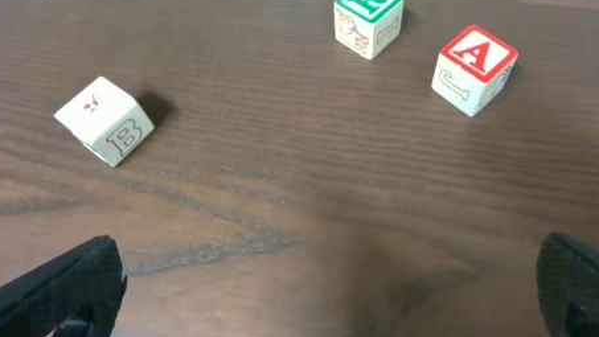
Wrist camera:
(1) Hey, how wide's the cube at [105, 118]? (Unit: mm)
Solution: around 39 mm
